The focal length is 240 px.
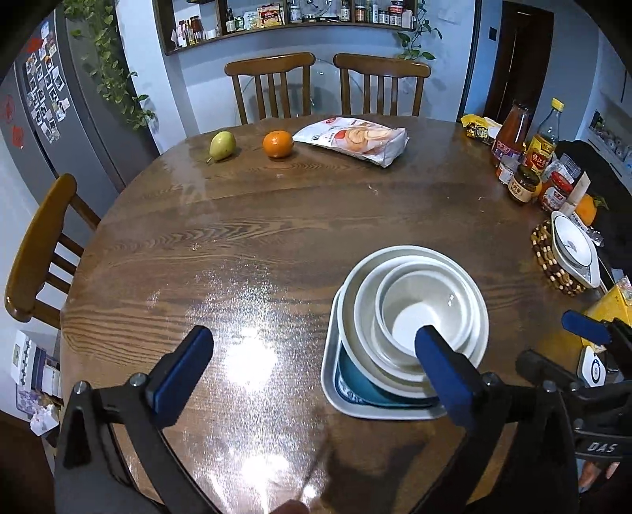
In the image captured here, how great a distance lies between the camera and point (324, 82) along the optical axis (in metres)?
1.133

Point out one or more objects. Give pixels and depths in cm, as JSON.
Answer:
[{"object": "table", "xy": [237, 245], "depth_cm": 32.8}]

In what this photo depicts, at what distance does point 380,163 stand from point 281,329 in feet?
1.067

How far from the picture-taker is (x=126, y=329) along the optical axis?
250mm

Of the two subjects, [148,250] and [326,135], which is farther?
[326,135]

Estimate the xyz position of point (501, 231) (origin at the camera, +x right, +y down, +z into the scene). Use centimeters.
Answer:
(31.8, -4.6, 32.9)

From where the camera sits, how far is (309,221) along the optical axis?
0.350 m

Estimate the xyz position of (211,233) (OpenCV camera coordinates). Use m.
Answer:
(-0.162, -0.038, 0.344)

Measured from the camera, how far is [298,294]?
281 mm

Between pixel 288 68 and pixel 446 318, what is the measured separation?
4.046 feet

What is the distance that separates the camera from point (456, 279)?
7.72 inches

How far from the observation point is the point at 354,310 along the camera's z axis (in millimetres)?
189

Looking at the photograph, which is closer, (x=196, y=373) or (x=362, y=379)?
(x=196, y=373)

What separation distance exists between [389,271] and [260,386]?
0.562ft

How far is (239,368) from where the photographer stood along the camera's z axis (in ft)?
0.755

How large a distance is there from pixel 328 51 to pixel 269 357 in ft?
4.745

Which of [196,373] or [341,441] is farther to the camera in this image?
[341,441]

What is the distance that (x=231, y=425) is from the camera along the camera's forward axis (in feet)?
0.631
